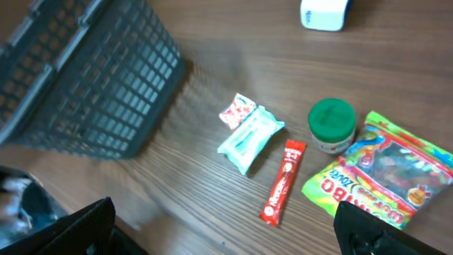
**Question:** does the gripper need to shift right to line up with the red coffee stick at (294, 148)
True or false?
**Answer:** True

**Question:** Compute the distance along the gripper's forward axis from the finger tips to the Haribo bag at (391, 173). Answer in centimetres. A rough figure will do.
**Answer:** 20 cm.

**Question:** Advance the TCP 60 cm along its approach direction: would it remain short of the red coffee stick? True or false?
**Answer:** False

**Question:** Would you need to slide right to line up with the Haribo bag? True or false?
**Answer:** True

